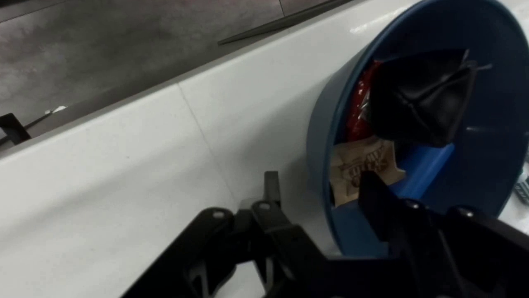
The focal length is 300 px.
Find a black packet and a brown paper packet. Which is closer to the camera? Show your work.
Black packet: at (417, 97), depth ~ 16.8 cm
Brown paper packet: at (357, 163), depth ~ 21.3 cm
Depths: 16.8 < 21.3
Closer: black packet
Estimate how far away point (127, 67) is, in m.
0.89
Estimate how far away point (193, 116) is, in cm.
17.6
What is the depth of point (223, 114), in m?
0.18
